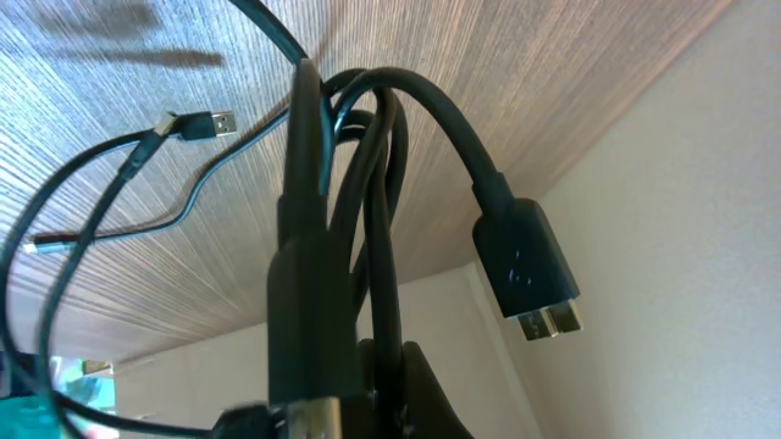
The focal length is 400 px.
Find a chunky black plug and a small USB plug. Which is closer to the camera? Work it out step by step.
Chunky black plug: at (521, 257), depth ≈ 8.1 cm
Small USB plug: at (199, 126), depth ≈ 25.6 cm
Comparison: 8.1 < 25.6
Closer: chunky black plug
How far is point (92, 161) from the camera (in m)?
0.255
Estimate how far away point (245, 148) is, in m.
0.291
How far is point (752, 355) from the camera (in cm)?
37.4
